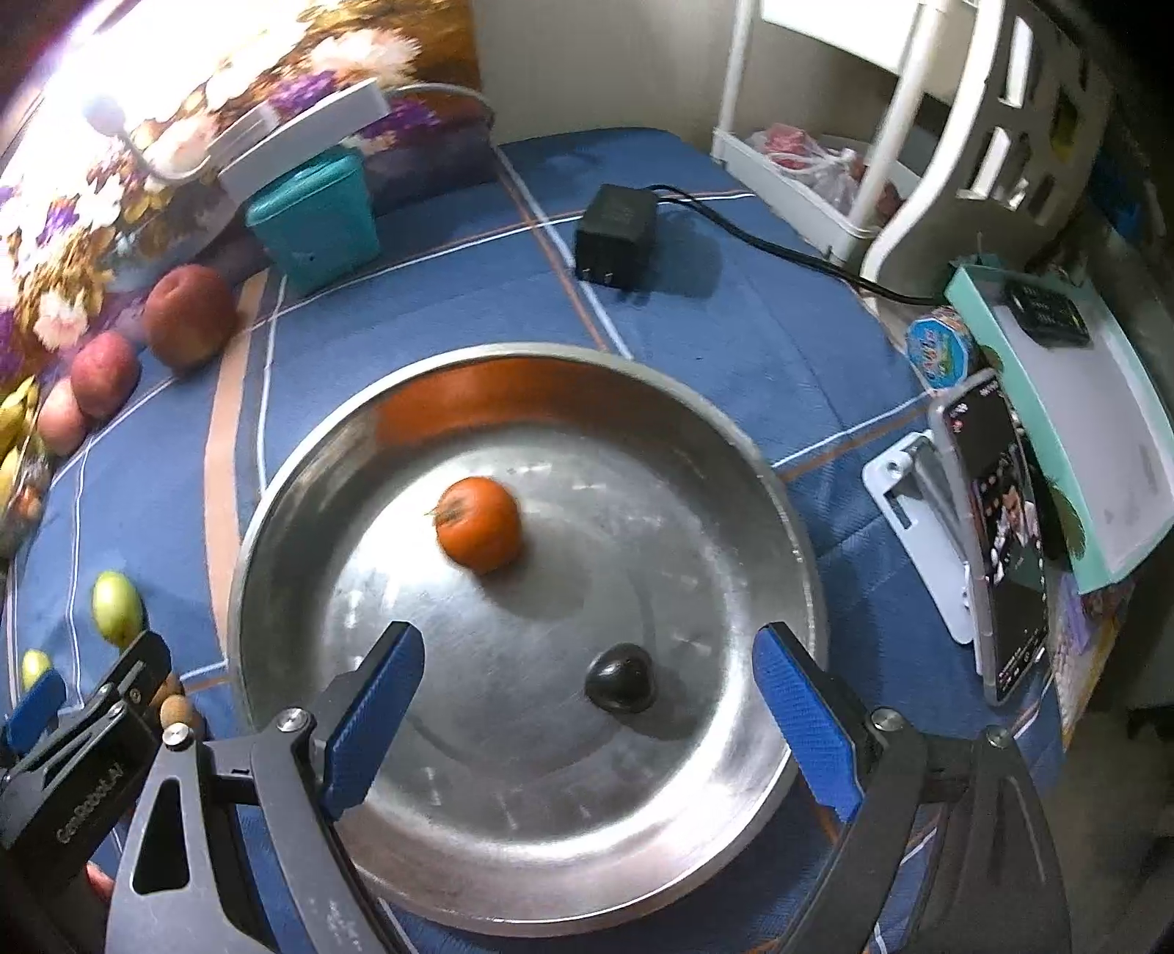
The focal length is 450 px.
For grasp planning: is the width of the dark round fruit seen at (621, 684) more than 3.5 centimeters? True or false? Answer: False
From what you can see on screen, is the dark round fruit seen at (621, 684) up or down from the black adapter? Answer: Down
